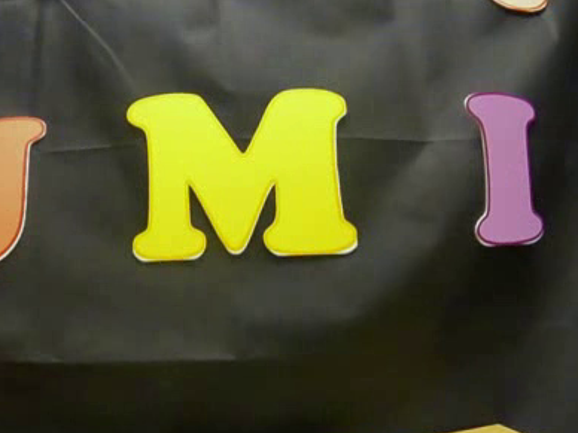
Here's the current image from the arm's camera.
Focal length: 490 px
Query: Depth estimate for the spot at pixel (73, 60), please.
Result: Around 0.706m.
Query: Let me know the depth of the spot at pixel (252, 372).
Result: Roughly 0.706m from the viewpoint.
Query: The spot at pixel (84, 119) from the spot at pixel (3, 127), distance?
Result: Roughly 0.136m in a straight line.
